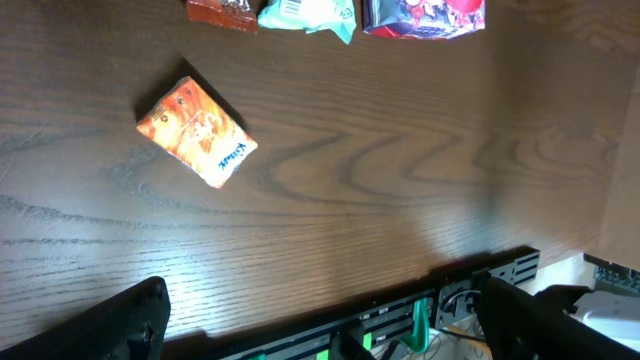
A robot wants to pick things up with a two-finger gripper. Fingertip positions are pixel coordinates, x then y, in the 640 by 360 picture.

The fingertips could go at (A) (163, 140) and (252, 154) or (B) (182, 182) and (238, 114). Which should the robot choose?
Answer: B

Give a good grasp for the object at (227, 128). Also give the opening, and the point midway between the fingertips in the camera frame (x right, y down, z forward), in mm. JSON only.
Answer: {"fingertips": [[164, 168], [225, 101]], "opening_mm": 72, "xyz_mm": [-101, -38, 260]}

